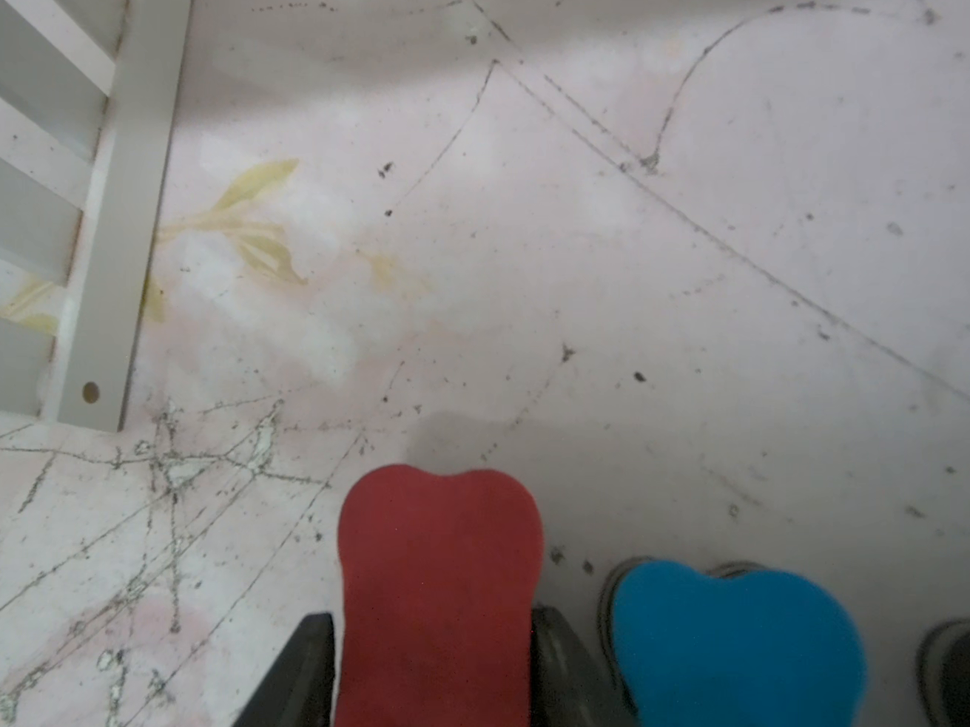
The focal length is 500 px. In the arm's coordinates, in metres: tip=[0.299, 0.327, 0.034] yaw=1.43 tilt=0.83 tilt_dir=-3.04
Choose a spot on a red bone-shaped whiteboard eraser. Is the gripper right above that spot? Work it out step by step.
Red bone-shaped whiteboard eraser: pixel (438, 534)
Going straight down, the gripper lands at: (426, 637)
Error right in the picture: about 0.005 m
Error up in the picture: about 0.018 m
Picture right, in the arm's axes = (cos(yaw), sin(yaw)) = (cos(1.43), sin(1.43)) = (0.140, 0.990)
Picture up, in the arm's axes = (-sin(yaw), cos(yaw)) = (-0.990, 0.140)
Move = error right * picture right + error up * picture up = 0.005 * (0.140, 0.990) + 0.018 * (-0.990, 0.140) = (-0.017, 0.007) m
New position = tip + move = (0.299, 0.327) + (-0.017, 0.007) = (0.282, 0.334) m
Length of the move = sqrt((-0.017)^2 + 0.007^2) = 0.018 m
Lined up (within 0.02 m)? 0.018 < 0.02, so yes
